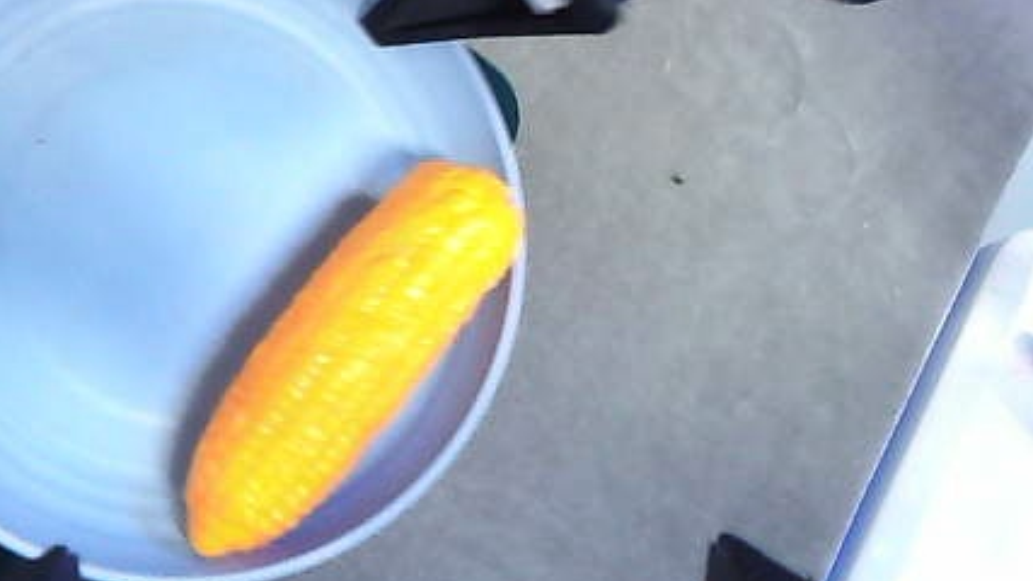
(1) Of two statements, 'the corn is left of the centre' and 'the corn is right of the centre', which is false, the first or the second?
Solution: the second
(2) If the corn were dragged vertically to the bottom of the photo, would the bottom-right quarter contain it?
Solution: no
